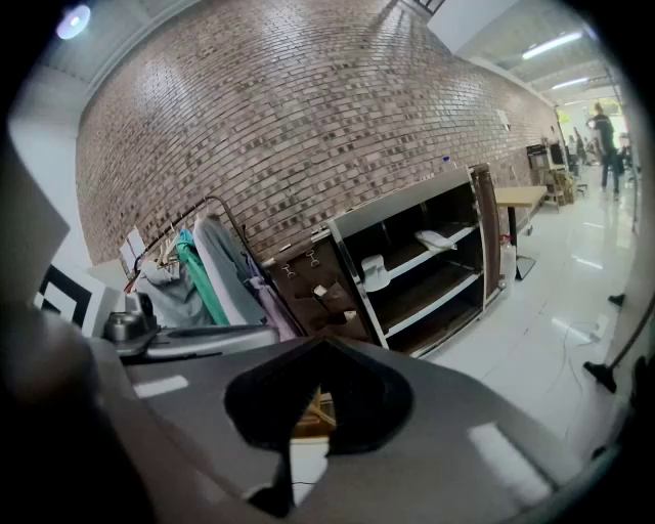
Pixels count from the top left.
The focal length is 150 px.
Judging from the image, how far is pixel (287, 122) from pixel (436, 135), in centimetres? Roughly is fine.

Approx. 125 centimetres.

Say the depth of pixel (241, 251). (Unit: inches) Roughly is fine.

Approx. 33 inches.

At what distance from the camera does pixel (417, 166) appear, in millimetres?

Approx. 1017 millimetres.

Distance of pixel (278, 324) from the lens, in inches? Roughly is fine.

Approx. 30 inches.

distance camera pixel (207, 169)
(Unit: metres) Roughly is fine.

Approx. 0.85 metres.

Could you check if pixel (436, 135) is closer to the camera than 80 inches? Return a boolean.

True

